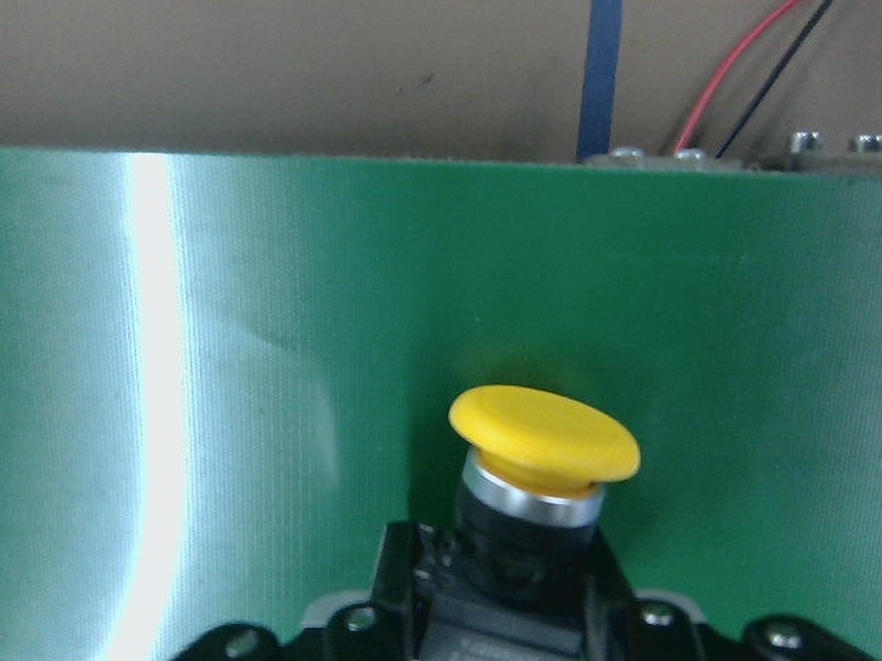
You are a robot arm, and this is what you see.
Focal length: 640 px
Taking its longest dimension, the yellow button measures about 4 centimeters.
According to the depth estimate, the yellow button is 13 centimeters from the camera.
